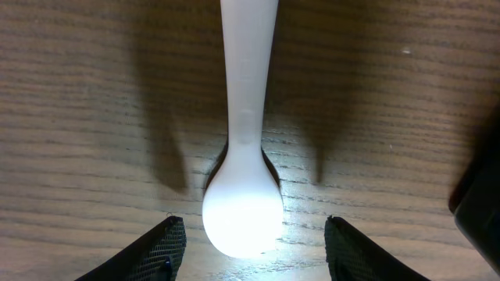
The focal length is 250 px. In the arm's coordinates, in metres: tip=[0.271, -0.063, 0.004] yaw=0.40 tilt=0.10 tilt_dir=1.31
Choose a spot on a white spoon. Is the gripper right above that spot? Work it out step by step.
White spoon: pixel (242, 201)
Where the gripper would land: (249, 227)
Gap right in the image ≈ -0.002 m
Gap up in the image ≈ 0.010 m
Image right, in the arm's axes = (cos(yaw), sin(yaw)) = (cos(0.40), sin(0.40)) = (0.921, 0.389)
Image up, in the arm's axes = (-sin(yaw), cos(yaw)) = (-0.389, 0.921)
Move = gap right × image right + gap up × image up = -0.002 × (0.921, 0.389) + 0.010 × (-0.389, 0.921) = (-0.006, 0.008) m
Goal = tip + move = (0.271, -0.063) + (-0.006, 0.008) = (0.265, -0.055) m
Distance to move = √((-0.006)² + 0.008²) = 0.010 m
Lined up (within 0.02 m)? 0.010 < 0.02, so yes
